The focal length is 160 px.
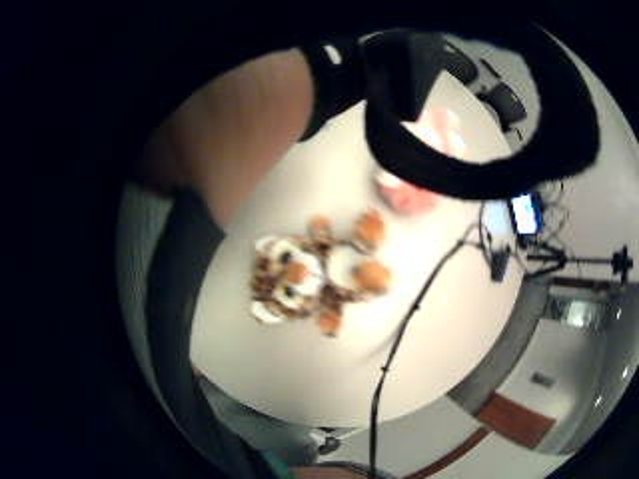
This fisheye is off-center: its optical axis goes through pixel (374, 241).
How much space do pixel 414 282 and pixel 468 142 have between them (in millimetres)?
386

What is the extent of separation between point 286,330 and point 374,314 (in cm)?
13.9

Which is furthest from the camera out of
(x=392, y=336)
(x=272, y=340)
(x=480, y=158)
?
(x=480, y=158)

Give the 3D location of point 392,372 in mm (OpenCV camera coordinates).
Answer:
(34, 250, 245)

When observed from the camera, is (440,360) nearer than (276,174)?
No

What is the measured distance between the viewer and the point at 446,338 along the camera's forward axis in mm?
287

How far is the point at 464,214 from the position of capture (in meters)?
0.312

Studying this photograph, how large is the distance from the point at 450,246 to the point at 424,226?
7.1cm

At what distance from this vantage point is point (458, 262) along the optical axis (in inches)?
11.85

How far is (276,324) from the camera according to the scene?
19.2 cm

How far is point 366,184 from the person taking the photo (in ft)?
0.784

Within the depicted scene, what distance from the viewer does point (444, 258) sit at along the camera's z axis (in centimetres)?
28.7

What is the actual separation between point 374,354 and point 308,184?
0.956 feet

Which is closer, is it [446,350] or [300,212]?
[300,212]

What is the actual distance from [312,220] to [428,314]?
254 millimetres

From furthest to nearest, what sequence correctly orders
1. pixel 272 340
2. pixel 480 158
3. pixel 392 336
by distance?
pixel 480 158, pixel 392 336, pixel 272 340

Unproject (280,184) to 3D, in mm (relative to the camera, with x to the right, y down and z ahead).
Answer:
(-137, -83, 204)

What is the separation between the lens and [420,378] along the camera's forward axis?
264 millimetres

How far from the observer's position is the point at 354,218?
0.232m

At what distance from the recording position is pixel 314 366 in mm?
203

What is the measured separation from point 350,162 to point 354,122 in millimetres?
88

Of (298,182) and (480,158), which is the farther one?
(480,158)

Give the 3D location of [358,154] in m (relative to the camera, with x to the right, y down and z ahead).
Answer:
(-0.026, -0.139, 0.237)
